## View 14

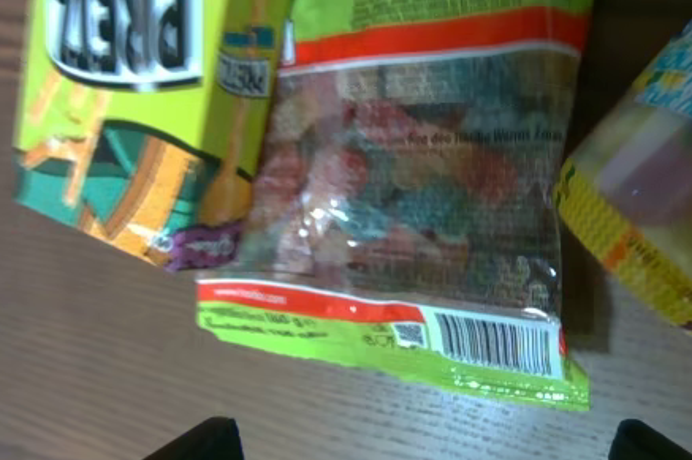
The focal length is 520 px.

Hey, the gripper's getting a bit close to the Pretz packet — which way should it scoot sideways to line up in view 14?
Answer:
left
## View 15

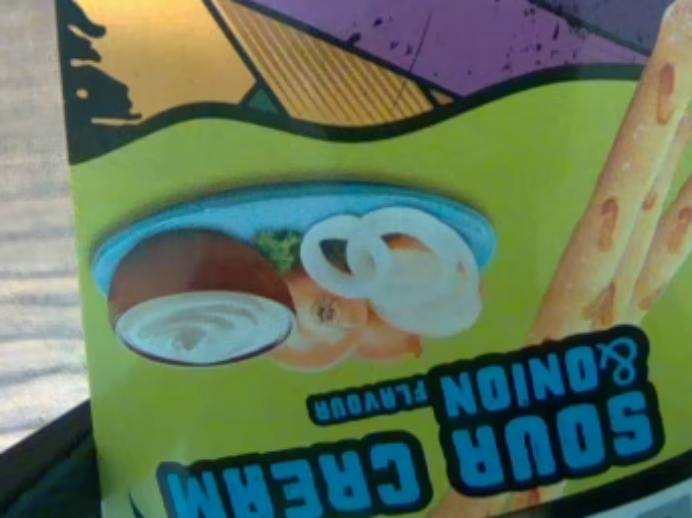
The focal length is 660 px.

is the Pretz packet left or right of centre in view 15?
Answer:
right
